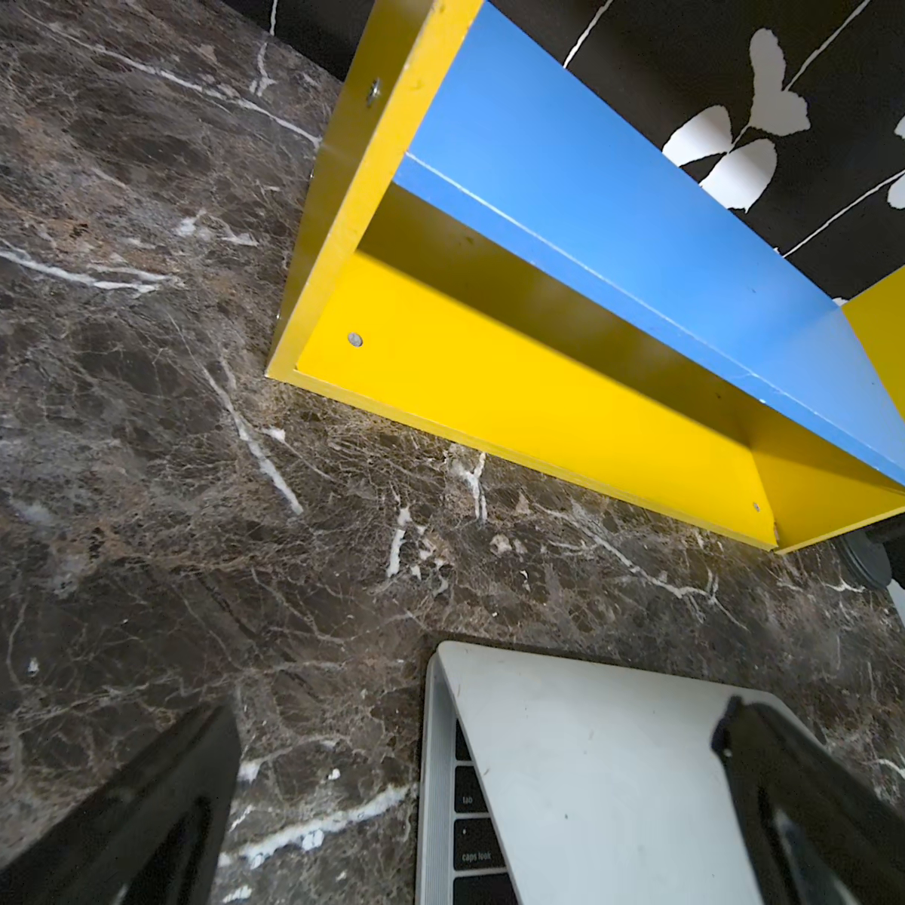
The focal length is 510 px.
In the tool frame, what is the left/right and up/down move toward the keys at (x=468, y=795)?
0.5 centimetres left, 14.5 centimetres down.
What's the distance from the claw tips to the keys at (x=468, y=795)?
16.2 centimetres.
